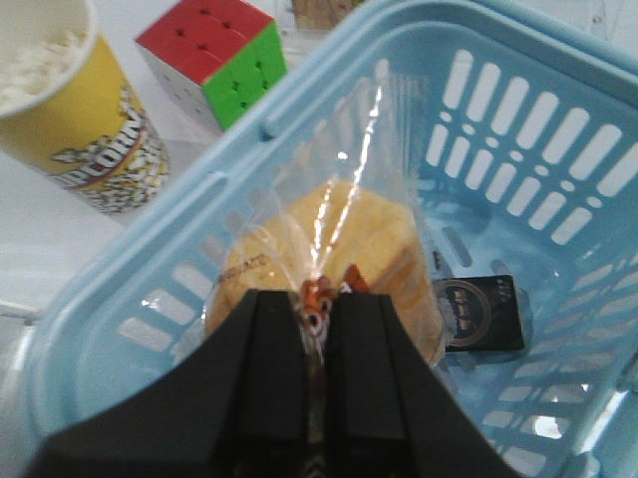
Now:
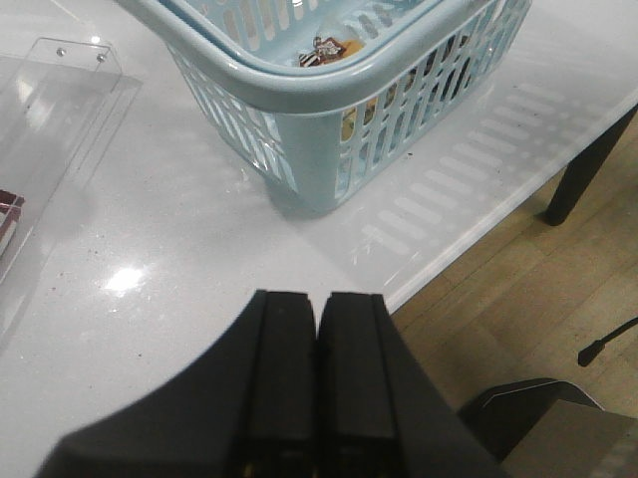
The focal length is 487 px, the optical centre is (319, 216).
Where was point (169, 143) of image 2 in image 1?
hidden
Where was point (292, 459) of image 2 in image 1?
on the gripper
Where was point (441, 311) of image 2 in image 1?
hidden
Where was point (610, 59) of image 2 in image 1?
out of view
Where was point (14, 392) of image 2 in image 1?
out of view
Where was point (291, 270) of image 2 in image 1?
out of view
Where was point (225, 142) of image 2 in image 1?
hidden
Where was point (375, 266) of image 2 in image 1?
out of view
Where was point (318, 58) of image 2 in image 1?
hidden
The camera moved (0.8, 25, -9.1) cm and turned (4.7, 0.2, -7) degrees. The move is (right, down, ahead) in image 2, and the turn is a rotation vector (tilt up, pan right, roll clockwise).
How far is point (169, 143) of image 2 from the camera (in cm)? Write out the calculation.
In image 1: hidden, so can't triangulate
Estimated depth ≈ 45.1 cm
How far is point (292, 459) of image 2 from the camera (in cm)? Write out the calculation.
In image 1: it moves with the camera, so can't triangulate
Estimated depth ≈ 7.1 cm
